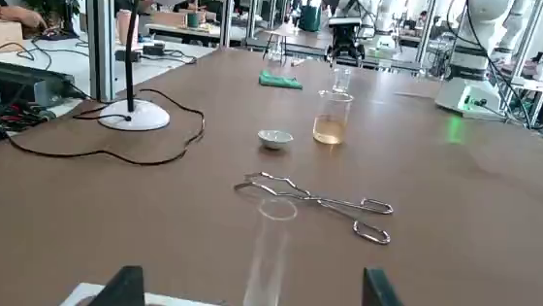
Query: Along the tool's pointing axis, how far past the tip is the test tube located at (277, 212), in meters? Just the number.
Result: 0.081
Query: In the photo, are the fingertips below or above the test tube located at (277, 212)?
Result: below
